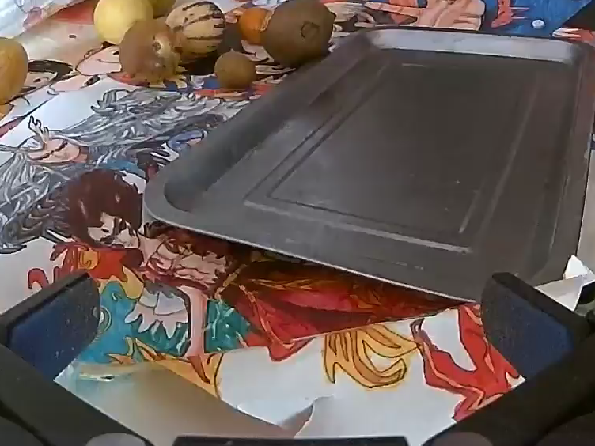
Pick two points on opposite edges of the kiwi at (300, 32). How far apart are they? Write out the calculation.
True size ≈ 5.0 cm
Opposite edges: (266, 22), (330, 41)
Size in pixels = √((330 − 266)² + (41 − 22)²) = 67 px
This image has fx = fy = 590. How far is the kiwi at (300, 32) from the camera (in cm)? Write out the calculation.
Depth = focal length × true size ÷ size in pixels = 590 × 5.0 ÷ 67 = 44.0 cm
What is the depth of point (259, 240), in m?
0.242
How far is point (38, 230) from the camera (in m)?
0.264
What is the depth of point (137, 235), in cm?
27.3
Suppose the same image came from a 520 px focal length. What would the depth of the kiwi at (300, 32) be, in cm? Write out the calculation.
Depth = focal length × true size ÷ size in pixels = 520 × 5.0 ÷ 67 = 38.8 cm
